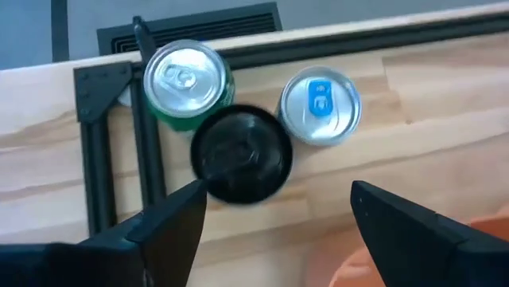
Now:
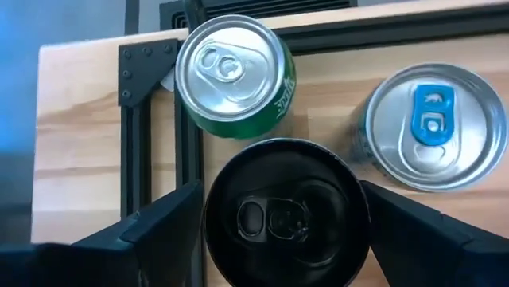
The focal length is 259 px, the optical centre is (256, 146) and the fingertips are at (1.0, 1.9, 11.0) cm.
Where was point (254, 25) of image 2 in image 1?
[201, 46]
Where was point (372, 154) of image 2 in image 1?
[288, 127]
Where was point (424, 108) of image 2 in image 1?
[315, 94]
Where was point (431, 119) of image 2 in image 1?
[320, 100]
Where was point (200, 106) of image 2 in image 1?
[166, 108]
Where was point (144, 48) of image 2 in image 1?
[99, 69]
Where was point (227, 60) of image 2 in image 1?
[183, 72]
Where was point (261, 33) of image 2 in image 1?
[207, 52]
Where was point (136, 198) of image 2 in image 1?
[102, 206]
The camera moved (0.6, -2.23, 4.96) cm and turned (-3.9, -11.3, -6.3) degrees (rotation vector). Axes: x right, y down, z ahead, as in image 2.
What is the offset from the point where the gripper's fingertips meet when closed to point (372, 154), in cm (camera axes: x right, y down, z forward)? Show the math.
Same point in image 1: (288, 127)
Lens distortion: small
Without the rotation = (288, 127) rotated by (3.9, 11.3, 6.3) degrees = (345, 115)
Parallax in y = 115 − 154 = -39 px
Pixels from centre = 115 − 146 = -31 px
Depth = (focal length × move down − pixels from centre × move ahead) / parallax = (259 × (-2.23) − (-31) × 4.96) / (-39) = (-577.57 − (-153.76)) / (-39) = -423.81 / (-39) = 10.9 cm
Right of the camera = (x − centre x) × depth / focal length = (372 − 256) × 10.9 / 259 = 4.9 cm
Down from the camera = (y − centre y) × depth / focal length = (154 − 146) × 10.9 / 259 = 0.3 cm
From the fingertips = (right, down, depth) − fingertips = (4.9, 0.3, 10.9) − (1.0, 1.9, 11.0) = (3.9, -1.6, -0.1) cm
If I closed now, would that point be between the fingertips? maybe
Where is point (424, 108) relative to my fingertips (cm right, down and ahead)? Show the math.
Same point in image 1: (315, 94)
Lens distortion: small
Without the rotation = (315, 94) rotated by (3.9, 11.3, 6.3) degrees = (380, 81)
Parallax in x = 380 − 424 = -44 px
Pixels from centre = 380 − 256 = 124 px
Depth = (focal length × move right − pixels from centre × move ahead) / parallax = (259 × 0.6 − 124 × 4.96) / (-44) = (155.4 − 615.04) / (-44) = -459.64 / (-44) = 10.4 cm
Right of the camera = (x − centre x) × depth / focal length = (424 − 256) × 10.4 / 259 = 6.7 cm
Down from the camera = (y − centre y) × depth / focal length = (108 − 146) × 10.4 / 259 = -1.5 cm
From the fingertips = (right, down, depth) − fingertips = (6.7, -1.5, 10.4) − (1.0, 1.9, 11.0) = (5.7, -3.4, -0.6) cm
If I closed now, would that point be between the fingertips? no
